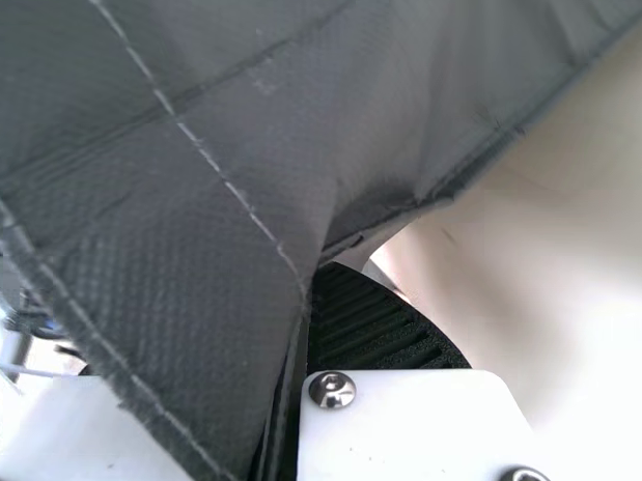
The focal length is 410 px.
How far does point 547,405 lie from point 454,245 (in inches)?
4.79

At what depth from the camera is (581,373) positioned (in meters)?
0.228

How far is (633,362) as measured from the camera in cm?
21.6

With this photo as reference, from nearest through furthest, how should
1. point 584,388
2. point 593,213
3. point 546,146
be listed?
point 584,388 < point 593,213 < point 546,146

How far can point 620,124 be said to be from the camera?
268 millimetres

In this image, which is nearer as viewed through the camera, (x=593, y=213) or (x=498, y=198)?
(x=593, y=213)

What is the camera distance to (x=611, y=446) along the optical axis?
0.682 feet

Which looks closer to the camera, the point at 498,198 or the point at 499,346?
the point at 499,346

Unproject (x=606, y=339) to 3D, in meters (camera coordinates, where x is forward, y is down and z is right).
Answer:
(0.227, 0.056, 0.160)

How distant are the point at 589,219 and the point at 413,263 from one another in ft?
0.400

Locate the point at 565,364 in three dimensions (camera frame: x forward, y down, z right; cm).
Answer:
(23.4, 7.2, 14.1)

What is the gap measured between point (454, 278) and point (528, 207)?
0.071m

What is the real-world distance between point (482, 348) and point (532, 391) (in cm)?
3.8

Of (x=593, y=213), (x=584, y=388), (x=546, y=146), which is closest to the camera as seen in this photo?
(x=584, y=388)

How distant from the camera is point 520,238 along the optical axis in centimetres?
27.9

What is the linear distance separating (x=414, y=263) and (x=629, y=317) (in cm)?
14.0

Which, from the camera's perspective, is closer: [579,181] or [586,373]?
[586,373]

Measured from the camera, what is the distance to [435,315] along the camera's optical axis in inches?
11.59

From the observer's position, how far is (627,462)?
20.2cm

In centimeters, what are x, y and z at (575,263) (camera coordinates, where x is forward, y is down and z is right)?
(25.2, 1.5, 15.8)

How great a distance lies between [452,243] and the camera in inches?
12.15

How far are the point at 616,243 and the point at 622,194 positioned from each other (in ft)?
0.108

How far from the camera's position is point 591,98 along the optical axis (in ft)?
0.941
